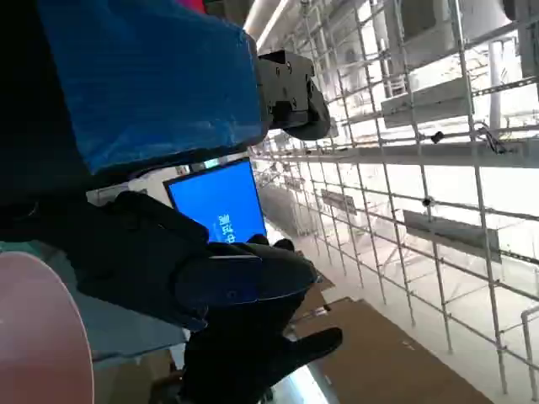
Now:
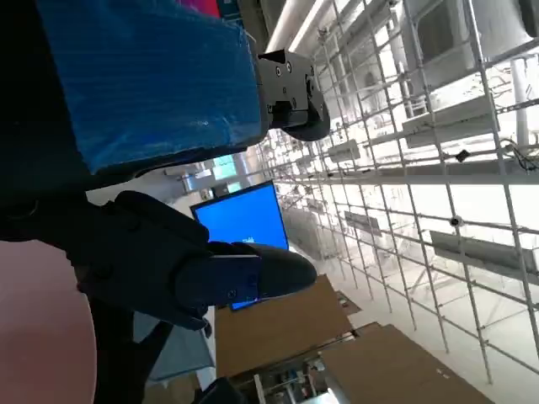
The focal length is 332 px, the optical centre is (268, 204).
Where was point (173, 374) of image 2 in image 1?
[145, 351]
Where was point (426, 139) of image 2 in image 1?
[403, 119]
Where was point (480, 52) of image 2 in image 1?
[460, 33]
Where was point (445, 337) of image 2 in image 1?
[412, 310]
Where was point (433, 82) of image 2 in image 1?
[413, 61]
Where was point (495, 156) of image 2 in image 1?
[468, 139]
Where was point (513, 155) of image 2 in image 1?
[485, 138]
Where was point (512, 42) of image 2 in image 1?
[491, 24]
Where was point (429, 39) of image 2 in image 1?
[411, 17]
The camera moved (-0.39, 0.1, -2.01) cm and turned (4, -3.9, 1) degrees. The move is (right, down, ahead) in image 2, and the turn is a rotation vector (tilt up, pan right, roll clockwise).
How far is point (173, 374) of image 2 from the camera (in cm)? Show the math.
Same point in image 1: (145, 351)
Lens distortion: small
With the camera's turn undone = (145, 351) rotated by (-4, 3.9, -1) degrees = (169, 378)
Parallax in x = 169 - 173 = -4 px, too small to triangulate
Depth by eye: about 107.7 cm
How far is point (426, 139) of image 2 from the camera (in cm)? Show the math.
Same point in image 1: (403, 119)
Lens distortion: small
With the camera's turn undone = (403, 119) rotated by (-4, 3.9, -1) degrees = (426, 139)
Parallax in x = 426 - 426 = 0 px, too small to triangulate
Depth by eye: about 334.5 cm
